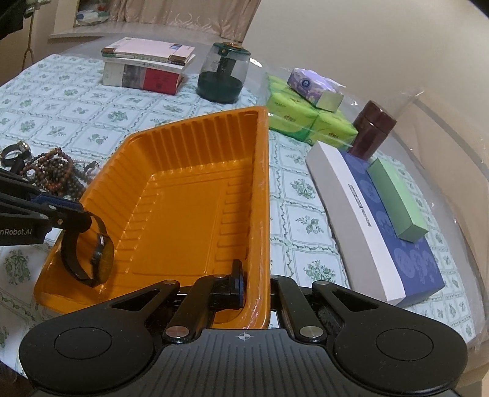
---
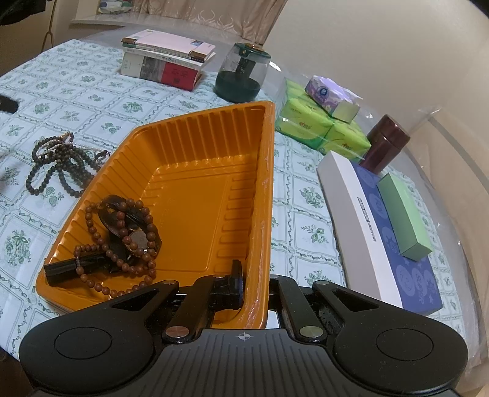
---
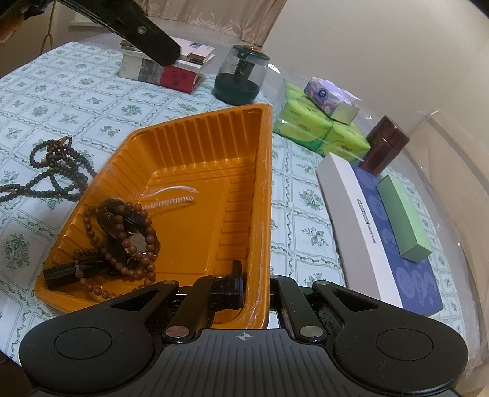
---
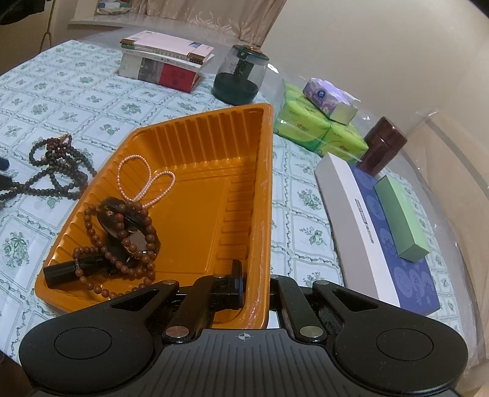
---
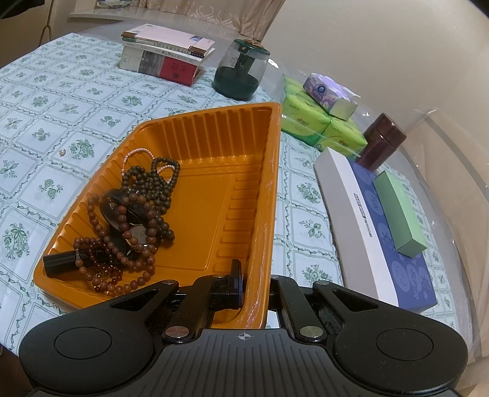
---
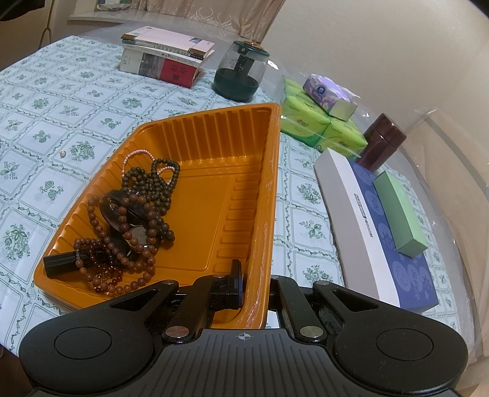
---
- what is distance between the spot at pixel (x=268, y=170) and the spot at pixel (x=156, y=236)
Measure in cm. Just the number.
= 12.1
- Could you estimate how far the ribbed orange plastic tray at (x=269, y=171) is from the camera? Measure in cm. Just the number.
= 16.3
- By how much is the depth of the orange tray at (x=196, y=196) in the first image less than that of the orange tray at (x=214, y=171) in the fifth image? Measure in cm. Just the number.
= 3.9
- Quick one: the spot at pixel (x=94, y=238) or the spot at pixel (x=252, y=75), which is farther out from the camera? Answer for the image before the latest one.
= spot at pixel (x=252, y=75)
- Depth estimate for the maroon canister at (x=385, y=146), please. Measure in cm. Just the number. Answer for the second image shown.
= 55.1
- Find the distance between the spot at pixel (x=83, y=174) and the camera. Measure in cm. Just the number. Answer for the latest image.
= 25.3
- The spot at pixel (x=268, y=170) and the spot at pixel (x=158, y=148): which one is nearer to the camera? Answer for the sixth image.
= spot at pixel (x=268, y=170)
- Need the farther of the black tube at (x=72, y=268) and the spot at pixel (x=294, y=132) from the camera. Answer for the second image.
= spot at pixel (x=294, y=132)
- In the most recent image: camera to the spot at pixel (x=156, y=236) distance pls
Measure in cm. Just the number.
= 20.6
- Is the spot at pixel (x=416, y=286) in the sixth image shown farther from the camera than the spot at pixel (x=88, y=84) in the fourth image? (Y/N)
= N
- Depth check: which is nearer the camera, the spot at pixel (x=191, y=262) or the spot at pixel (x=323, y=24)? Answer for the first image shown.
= spot at pixel (x=191, y=262)
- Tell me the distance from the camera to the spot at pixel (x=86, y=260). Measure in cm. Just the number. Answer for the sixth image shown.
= 16.8
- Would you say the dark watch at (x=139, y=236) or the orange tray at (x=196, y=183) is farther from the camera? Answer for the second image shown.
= orange tray
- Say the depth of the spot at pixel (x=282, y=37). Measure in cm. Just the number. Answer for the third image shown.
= 102.1
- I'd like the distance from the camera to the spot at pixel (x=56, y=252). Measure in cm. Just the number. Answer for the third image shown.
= 14.2
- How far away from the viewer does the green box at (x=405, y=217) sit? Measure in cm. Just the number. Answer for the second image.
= 36.2
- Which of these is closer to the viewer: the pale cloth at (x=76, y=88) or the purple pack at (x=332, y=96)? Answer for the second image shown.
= pale cloth
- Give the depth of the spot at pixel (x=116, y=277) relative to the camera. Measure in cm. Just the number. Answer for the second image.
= 19.3
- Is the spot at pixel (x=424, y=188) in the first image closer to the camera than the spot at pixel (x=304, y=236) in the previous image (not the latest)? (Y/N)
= N
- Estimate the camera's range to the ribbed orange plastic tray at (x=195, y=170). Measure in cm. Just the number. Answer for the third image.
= 29.7
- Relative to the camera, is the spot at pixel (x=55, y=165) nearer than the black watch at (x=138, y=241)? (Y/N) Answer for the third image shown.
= N
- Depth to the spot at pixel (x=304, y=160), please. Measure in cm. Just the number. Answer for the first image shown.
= 49.3
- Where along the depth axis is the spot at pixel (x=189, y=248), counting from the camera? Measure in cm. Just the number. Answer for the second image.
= 21.3
